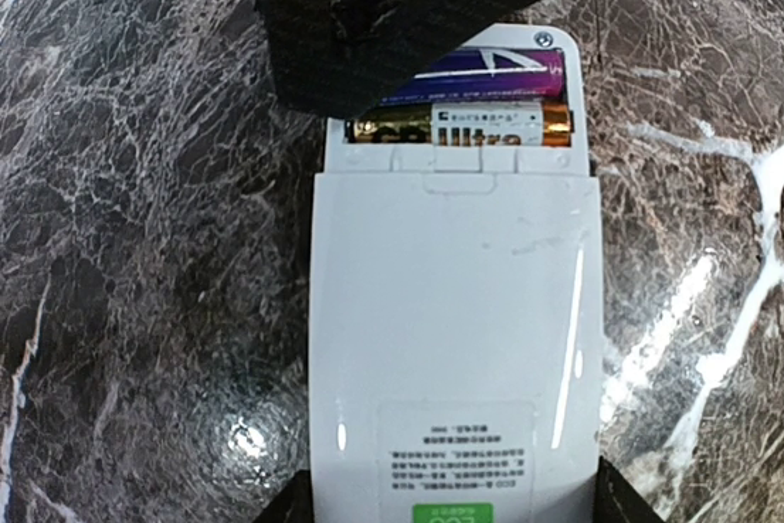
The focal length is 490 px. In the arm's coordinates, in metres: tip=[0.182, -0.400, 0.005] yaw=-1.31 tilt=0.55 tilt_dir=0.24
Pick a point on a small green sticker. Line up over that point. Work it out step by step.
Small green sticker: at (433, 519)
Spot straight below the gripper: (453, 491)
Error right in the image ≈ -0.003 m
Error up in the image ≈ 0.000 m
Image right, in the arm's axes = (cos(yaw), sin(yaw)) = (cos(-1.31), sin(-1.31)) = (0.258, -0.966)
Image up, in the arm's axes = (-sin(yaw), cos(yaw)) = (0.966, 0.258)
Move = error right * image right + error up * image up = -0.003 * (0.258, -0.966) + 0.000 * (0.966, 0.258) = (-0.001, 0.003) m
New position = tip + move = (0.182, -0.400) + (-0.001, 0.003) = (0.181, -0.397) m
Length of the move = sqrt((-0.001)^2 + 0.003^2) = 0.003 m
Lined up to begin with (within 0.02 m)? 0.003 < 0.02, so yes
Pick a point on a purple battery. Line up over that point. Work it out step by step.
Purple battery: at (471, 75)
Spot straight below the gripper: (453, 491)
Error right in the image ≈ 0.005 m
Error up in the image ≈ 0.085 m
Image right, in the arm's axes = (cos(yaw), sin(yaw)) = (cos(-1.31), sin(-1.31)) = (0.258, -0.966)
Image up, in the arm's axes = (-sin(yaw), cos(yaw)) = (0.966, 0.258)
Move = error right * image right + error up * image up = 0.005 * (0.258, -0.966) + 0.085 * (0.966, 0.258) = (0.083, 0.017) m
New position = tip + move = (0.182, -0.400) + (0.083, 0.017) = (0.265, -0.383) m
Length of the move = sqrt(0.083^2 + 0.017^2) = 0.085 m
Lined up to begin with (within 0.02 m)? 0.085 >= 0.02, so no
